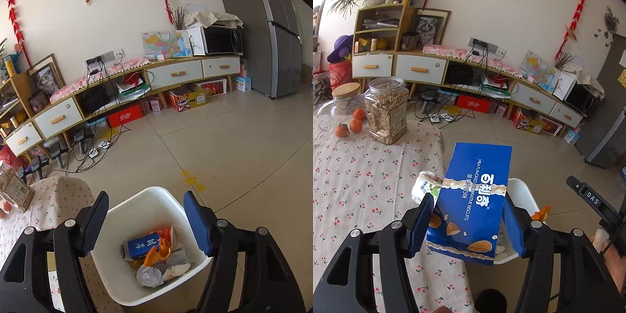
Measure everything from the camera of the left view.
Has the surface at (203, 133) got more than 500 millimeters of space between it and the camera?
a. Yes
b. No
a. Yes
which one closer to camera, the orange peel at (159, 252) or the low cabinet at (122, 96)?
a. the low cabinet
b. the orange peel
b. the orange peel
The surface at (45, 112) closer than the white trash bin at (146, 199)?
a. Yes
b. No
b. No
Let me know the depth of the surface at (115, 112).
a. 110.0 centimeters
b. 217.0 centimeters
a. 110.0 centimeters
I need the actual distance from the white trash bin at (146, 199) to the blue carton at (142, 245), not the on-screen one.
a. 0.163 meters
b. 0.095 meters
a. 0.163 meters
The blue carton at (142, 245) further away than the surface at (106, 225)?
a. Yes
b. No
a. Yes
